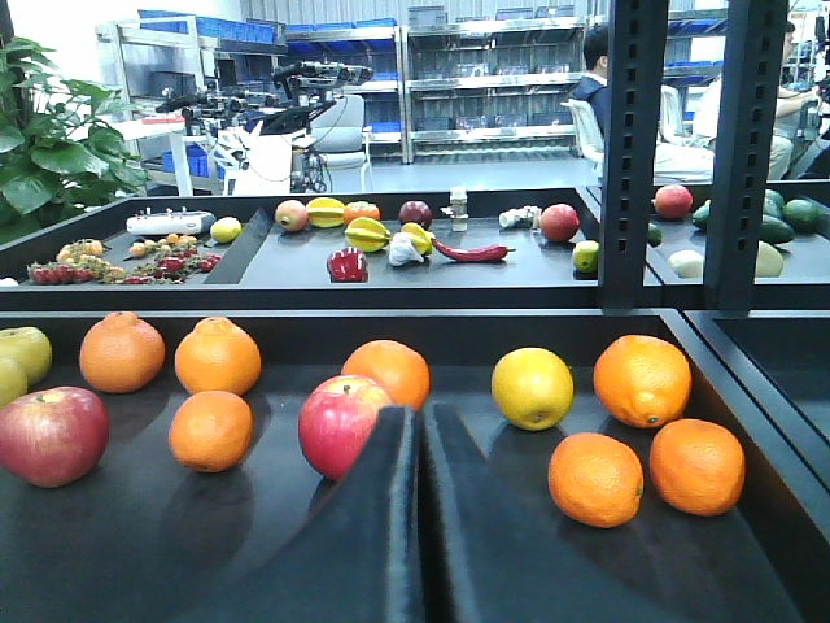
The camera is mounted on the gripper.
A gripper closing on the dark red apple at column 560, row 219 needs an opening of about 0.08 m.
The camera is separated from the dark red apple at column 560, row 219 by 1.29 m.
